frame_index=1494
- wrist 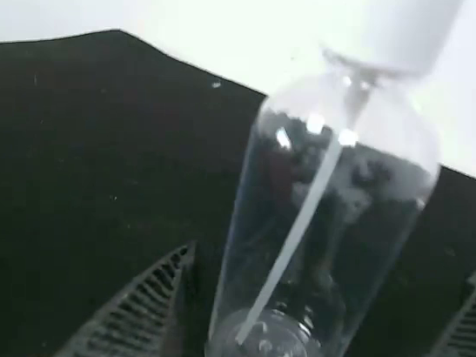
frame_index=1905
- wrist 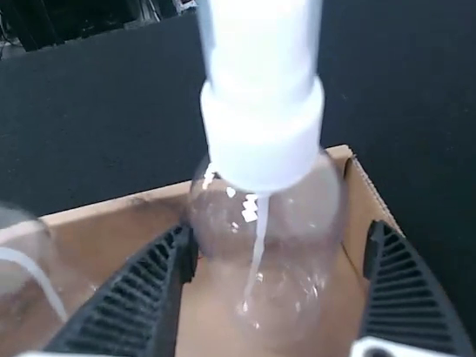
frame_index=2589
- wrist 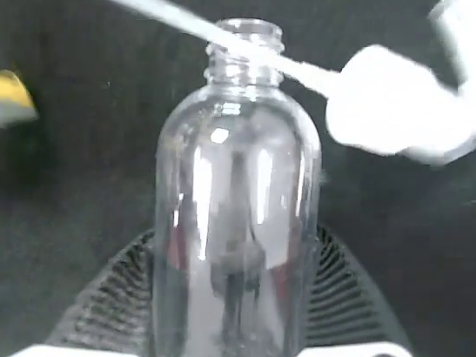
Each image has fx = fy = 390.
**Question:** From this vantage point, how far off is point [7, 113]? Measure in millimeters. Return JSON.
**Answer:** {"result_mm": 147}

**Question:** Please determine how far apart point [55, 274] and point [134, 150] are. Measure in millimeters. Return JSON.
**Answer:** {"result_mm": 61}

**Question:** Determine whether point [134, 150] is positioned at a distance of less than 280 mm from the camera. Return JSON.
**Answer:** {"result": true}

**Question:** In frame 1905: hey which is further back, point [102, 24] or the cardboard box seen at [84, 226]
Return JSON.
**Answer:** {"result": "point [102, 24]"}

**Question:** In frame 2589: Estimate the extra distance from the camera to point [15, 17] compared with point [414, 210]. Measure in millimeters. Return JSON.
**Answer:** {"result_mm": 24}

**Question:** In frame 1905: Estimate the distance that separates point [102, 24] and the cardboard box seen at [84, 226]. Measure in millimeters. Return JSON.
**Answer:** {"result_mm": 1202}

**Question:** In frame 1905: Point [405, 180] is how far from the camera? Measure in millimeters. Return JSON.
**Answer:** {"result_mm": 195}

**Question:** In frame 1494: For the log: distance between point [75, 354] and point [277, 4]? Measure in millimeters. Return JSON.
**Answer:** {"result_mm": 336}

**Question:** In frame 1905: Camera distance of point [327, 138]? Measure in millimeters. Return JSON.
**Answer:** {"result_mm": 215}

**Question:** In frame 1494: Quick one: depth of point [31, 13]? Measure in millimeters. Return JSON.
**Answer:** {"result_mm": 527}

